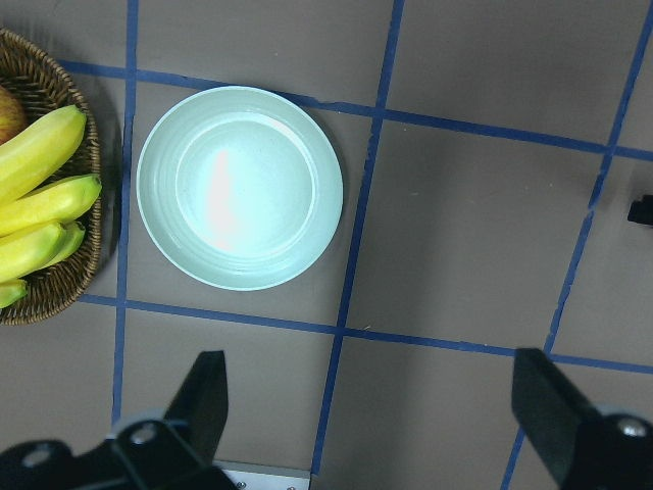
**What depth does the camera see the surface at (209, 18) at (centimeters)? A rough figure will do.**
It's roughly 44 centimeters from the lens.

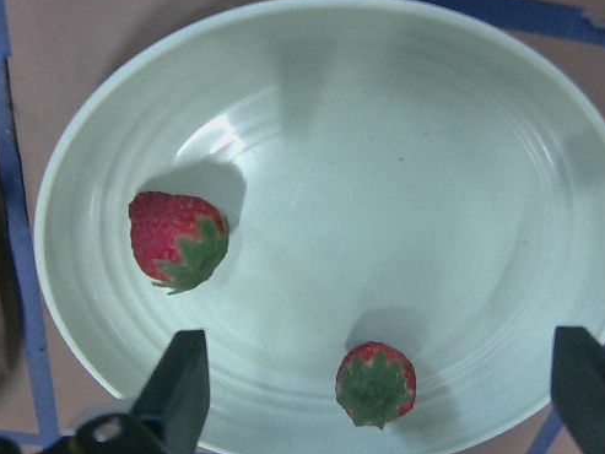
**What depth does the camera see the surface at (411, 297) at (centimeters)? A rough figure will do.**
It's roughly 22 centimeters from the lens.

